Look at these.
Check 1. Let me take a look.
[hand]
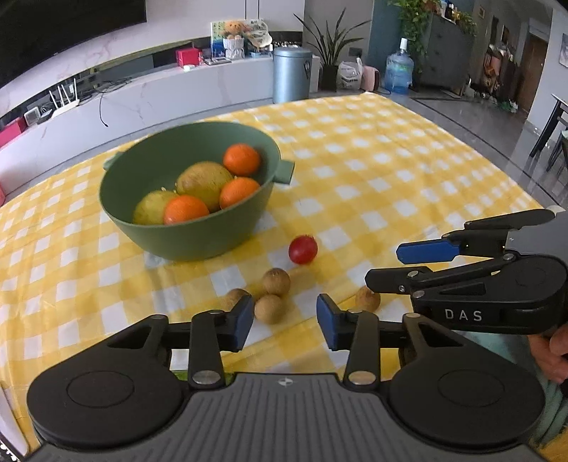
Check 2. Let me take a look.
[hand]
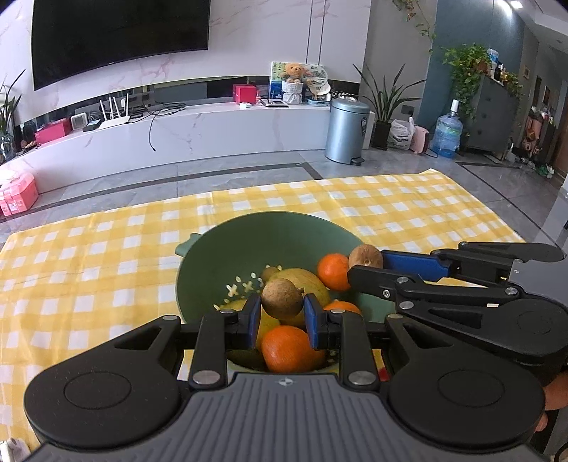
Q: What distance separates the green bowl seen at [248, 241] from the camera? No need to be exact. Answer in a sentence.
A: Its depth is about 31 centimetres.
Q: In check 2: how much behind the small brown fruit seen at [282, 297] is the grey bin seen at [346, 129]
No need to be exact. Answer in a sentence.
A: The grey bin seen at [346, 129] is 136 centimetres farther back.
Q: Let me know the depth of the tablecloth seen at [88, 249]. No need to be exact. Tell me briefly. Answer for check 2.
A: 34 centimetres, roughly.
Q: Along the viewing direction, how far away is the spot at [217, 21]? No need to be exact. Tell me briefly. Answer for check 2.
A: Somewhere near 120 centimetres.
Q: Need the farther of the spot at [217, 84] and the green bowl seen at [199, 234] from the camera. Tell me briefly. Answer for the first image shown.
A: Probably the spot at [217, 84].
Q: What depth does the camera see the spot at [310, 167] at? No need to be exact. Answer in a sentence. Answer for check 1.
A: I'd estimate 39 centimetres.
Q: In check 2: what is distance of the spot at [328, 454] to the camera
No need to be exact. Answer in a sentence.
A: It's about 4 centimetres away.
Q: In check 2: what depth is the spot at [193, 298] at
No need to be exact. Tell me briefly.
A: Maybe 23 centimetres.
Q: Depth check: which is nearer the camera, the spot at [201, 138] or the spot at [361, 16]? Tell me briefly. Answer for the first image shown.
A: Going with the spot at [201, 138].
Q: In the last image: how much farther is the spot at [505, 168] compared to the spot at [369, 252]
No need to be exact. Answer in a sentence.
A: Depth difference is 222 centimetres.
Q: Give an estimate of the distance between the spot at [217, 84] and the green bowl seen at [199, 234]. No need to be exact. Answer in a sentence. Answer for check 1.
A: That's roughly 161 centimetres.
